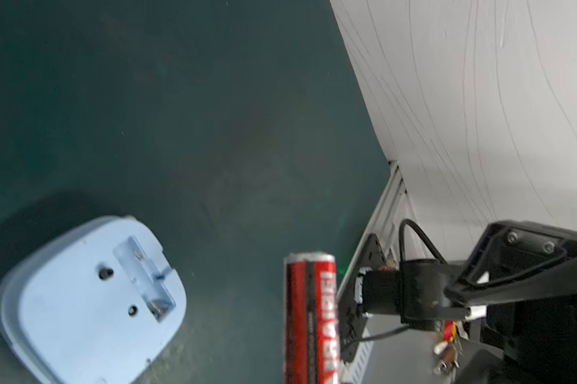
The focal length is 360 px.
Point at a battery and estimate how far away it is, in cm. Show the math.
Location: (309, 269)
Endpoints: (284, 375), (339, 374)
Span in the image = sqrt((339 - 284)^2 + (375 - 374)^2) = 55 px
True span: about 1.4 cm
Distance = focal length * true span / span in the image = 360 * 1.4 / 55 = 9.2 cm
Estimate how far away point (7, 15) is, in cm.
21.2
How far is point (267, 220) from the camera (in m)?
0.394
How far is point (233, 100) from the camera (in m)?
0.369
